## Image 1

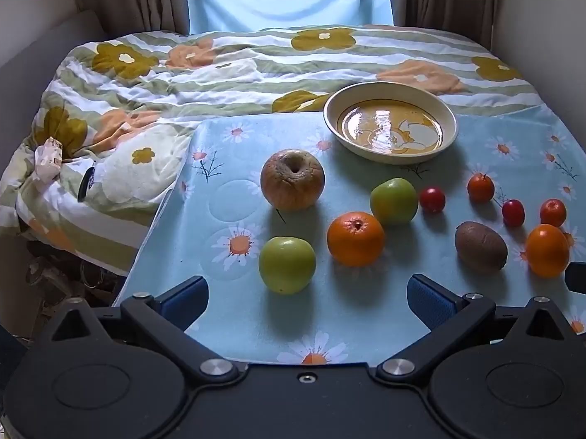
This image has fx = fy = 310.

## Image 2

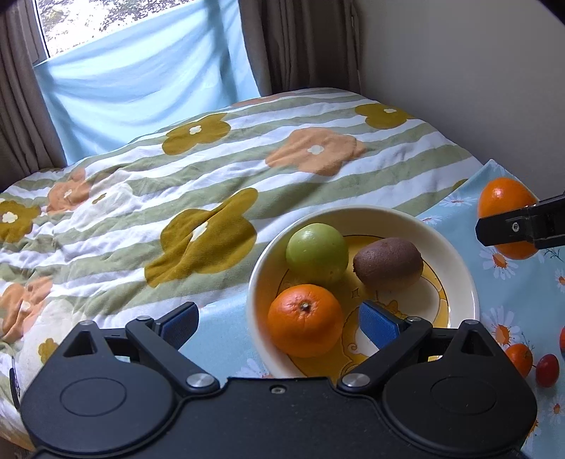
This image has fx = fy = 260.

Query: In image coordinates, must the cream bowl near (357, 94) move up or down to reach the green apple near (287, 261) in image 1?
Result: down
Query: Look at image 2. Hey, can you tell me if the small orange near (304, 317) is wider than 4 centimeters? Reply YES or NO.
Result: YES.
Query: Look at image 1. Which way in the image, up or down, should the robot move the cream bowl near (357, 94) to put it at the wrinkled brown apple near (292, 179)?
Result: down
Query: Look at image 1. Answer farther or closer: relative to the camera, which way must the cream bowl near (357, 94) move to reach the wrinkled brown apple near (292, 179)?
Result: closer
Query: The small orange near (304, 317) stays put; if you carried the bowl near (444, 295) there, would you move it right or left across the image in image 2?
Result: left
